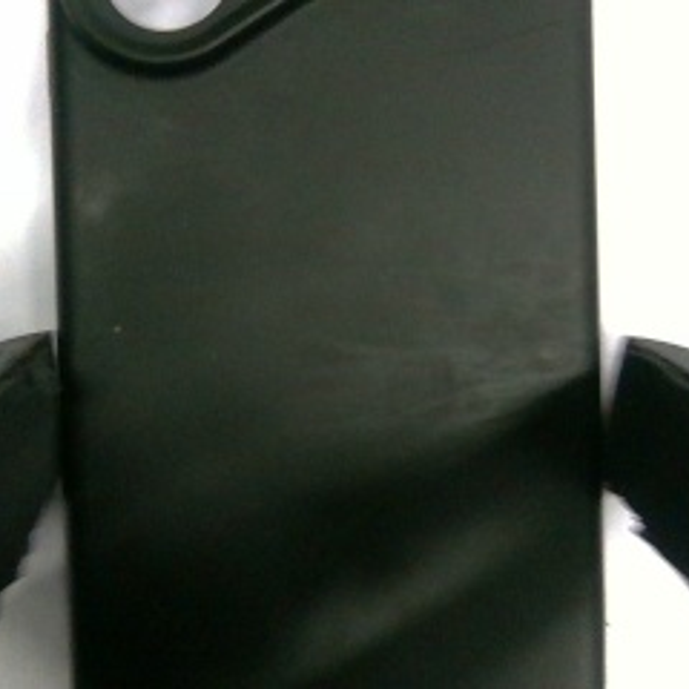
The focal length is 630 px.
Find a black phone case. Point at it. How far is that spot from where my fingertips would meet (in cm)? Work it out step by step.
Where the fingertips would meet: pixel (328, 386), depth ~ 11.4 cm
Black phone case: pixel (322, 153), depth ~ 8.0 cm
Forward = object depth - fingertip depth = 8.0 - 11.4 = -3.4 cm
Right of the fingertips ~ -0.4 cm
Down from the fingertips ~ -3.2 cm
Distance = sqrt(forward**2 + right**2 + down**2) = sqrt((-3.4)**2 + (-0.4)**2 + (-3.2)**2) = 4.7 cm
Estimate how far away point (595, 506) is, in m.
0.084
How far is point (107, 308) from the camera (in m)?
0.081
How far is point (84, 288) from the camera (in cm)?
8.1
